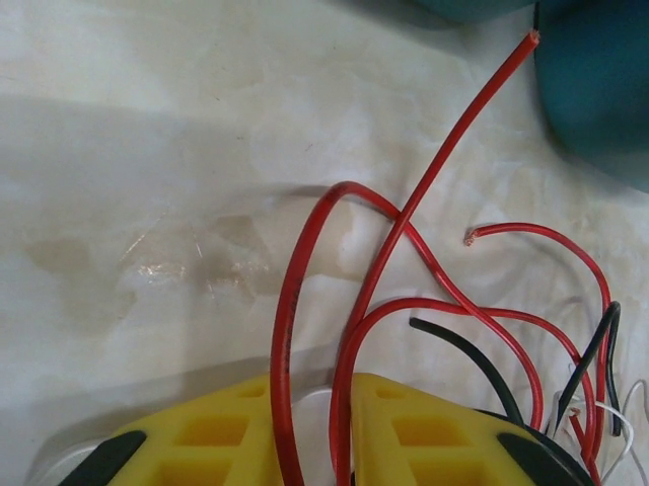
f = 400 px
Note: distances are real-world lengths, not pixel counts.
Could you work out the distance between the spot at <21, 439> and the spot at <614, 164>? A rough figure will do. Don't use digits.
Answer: Nine inches
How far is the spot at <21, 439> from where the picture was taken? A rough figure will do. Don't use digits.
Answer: Three inches
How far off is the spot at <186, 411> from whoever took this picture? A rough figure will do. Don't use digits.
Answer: Three inches
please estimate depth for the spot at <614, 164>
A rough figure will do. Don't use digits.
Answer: Seven inches
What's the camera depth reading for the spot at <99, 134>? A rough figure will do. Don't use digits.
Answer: Three inches
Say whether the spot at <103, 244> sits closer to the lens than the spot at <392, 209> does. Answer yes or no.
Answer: Yes
